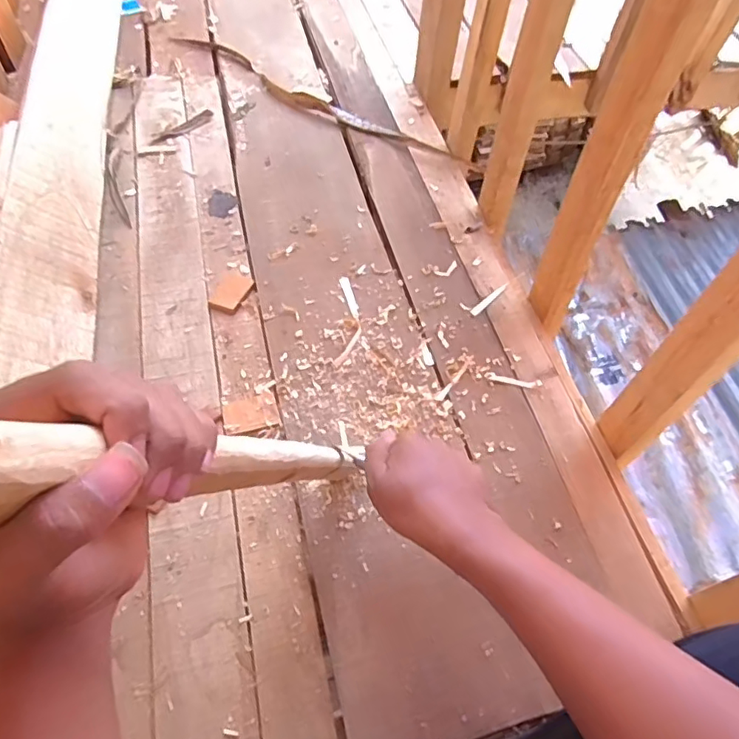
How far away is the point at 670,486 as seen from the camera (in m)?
1.13

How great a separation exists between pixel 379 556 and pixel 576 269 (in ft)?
1.36

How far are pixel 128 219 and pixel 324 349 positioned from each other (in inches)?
14.80

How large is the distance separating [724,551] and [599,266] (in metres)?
0.67

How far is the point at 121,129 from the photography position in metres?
0.94

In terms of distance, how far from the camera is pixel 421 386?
2.224 feet

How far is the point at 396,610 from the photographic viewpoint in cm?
53.1

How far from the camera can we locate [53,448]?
18.0 cm

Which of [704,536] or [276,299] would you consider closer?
[276,299]

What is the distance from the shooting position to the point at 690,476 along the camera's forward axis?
1134mm

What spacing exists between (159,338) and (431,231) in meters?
0.42

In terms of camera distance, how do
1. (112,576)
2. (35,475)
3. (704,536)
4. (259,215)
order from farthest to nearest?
(704,536)
(259,215)
(112,576)
(35,475)

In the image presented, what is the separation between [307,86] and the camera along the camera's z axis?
3.446 ft

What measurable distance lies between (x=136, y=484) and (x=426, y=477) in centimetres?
28.4

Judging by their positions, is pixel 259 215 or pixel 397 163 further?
pixel 397 163

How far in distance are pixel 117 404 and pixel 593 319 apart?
4.062 feet

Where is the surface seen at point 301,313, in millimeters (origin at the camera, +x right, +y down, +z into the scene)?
(-89, -73, 731)

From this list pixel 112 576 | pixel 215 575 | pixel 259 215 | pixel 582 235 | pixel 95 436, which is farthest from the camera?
pixel 259 215

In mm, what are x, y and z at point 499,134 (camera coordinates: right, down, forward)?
(183, -331, 785)

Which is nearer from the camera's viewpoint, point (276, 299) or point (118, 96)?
point (276, 299)

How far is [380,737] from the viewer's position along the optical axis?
0.48 metres

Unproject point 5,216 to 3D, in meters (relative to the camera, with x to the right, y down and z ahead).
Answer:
(-0.445, -0.187, 0.683)

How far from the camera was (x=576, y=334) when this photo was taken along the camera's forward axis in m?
1.26
